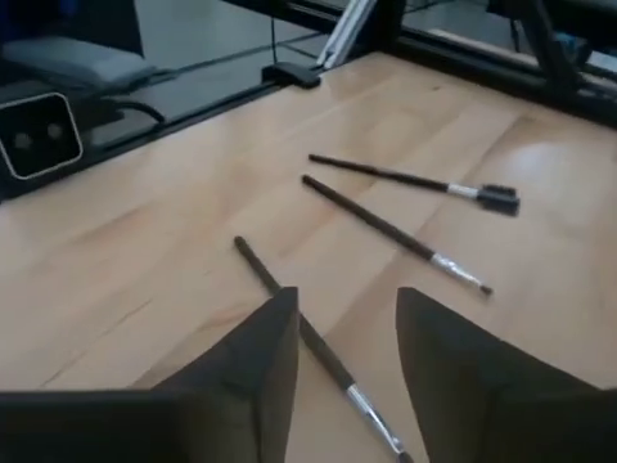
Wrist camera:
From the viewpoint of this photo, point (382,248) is 10 in away.
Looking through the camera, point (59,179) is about 10 in away.
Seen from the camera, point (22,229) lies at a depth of 9 in.
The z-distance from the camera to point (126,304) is 8 in.
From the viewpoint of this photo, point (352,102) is 16 in away.
